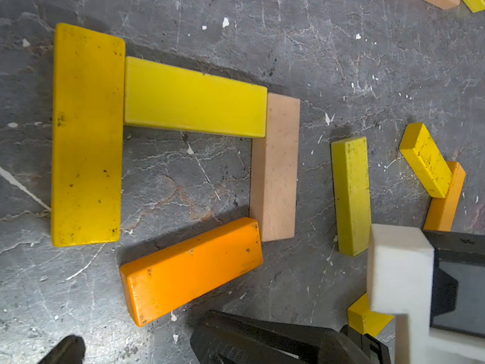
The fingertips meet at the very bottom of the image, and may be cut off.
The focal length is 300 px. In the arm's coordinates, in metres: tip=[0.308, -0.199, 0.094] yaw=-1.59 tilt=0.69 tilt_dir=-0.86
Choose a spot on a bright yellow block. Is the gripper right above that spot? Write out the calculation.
Bright yellow block: at (419, 148)
Spot straight below the gripper: (134, 291)
Gap right in the picture ~ 0.281 m
Gap up in the picture ~ 0.078 m
Picture right, in the arm's axes = (cos(yaw), sin(yaw)) = (cos(-1.59), sin(-1.59)) = (-0.019, -1.000)
Picture up, in the arm's axes = (-sin(yaw), cos(yaw)) = (1.000, -0.019)
Move = gap right * picture right + gap up * picture up = 0.281 * (-0.019, -1.000) + 0.078 * (1.000, -0.019) = (0.073, -0.282) m
Goal = tip + move = (0.308, -0.199) + (0.073, -0.282) = (0.381, -0.481) m
Length of the move = sqrt(0.073**2 + (-0.282)**2) = 0.291 m
Lined up (within 0.02 m)? 0.291 >= 0.02, so no
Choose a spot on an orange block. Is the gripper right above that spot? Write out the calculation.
Orange block: at (194, 266)
Spot straight below the gripper: (134, 291)
Gap right in the picture ~ 0.034 m
Gap up in the picture ~ 0.007 m
Picture right, in the arm's axes = (cos(yaw), sin(yaw)) = (cos(-1.59), sin(-1.59)) = (-0.019, -1.000)
Picture up, in the arm's axes = (-sin(yaw), cos(yaw)) = (1.000, -0.019)
Move = gap right * picture right + gap up * picture up = 0.034 * (-0.019, -1.000) + 0.007 * (1.000, -0.019) = (0.006, -0.034) m
Goal = tip + move = (0.308, -0.199) + (0.006, -0.034) = (0.314, -0.233) m
Length of the move = sqrt(0.006**2 + (-0.034)**2) = 0.035 m
Lined up (within 0.02 m)? 0.035 >= 0.02, so no
